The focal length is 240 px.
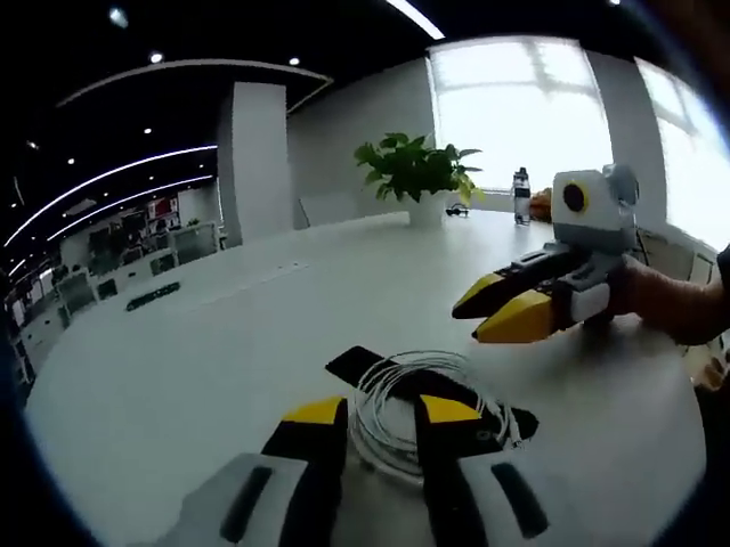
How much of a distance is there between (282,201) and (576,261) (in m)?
2.910

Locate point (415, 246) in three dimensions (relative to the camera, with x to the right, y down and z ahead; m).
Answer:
(0.088, -0.095, 0.526)

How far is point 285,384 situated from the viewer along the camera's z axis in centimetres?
15.3

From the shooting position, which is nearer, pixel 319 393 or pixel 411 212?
pixel 319 393

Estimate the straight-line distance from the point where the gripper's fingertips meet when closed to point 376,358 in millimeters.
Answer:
50

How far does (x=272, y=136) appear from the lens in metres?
2.191

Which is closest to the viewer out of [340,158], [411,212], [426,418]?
[426,418]

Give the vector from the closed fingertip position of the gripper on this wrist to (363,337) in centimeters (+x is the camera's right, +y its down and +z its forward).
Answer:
(-0.8, -0.8, 8.1)

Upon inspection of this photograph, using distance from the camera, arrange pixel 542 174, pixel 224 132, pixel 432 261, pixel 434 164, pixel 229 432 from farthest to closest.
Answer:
1. pixel 224 132
2. pixel 542 174
3. pixel 434 164
4. pixel 432 261
5. pixel 229 432

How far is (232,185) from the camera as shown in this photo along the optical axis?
210.7 cm

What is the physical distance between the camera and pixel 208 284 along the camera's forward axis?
400 mm

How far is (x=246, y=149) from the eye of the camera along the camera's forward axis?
6.651 ft

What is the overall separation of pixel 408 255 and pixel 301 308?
24.8 centimetres

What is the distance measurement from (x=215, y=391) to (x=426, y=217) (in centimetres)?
76.9

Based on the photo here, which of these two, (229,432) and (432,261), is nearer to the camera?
(229,432)

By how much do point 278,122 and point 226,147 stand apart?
0.689 meters

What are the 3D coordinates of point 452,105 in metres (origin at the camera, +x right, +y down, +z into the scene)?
(0.763, -1.844, 1.802)

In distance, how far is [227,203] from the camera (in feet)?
7.536

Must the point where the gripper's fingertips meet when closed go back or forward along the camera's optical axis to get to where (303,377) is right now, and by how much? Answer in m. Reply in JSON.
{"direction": "forward", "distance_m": 0.036}

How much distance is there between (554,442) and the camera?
0.269 ft

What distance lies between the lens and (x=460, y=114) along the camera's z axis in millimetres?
1804

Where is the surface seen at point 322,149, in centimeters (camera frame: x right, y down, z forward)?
(-77.5, -200.8, 299.0)

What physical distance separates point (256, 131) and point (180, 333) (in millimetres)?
2790

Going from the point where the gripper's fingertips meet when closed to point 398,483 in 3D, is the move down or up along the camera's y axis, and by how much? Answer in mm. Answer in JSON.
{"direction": "down", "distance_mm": 39}

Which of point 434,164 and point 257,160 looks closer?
point 434,164

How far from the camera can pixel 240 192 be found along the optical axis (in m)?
2.130

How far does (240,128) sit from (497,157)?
2661mm
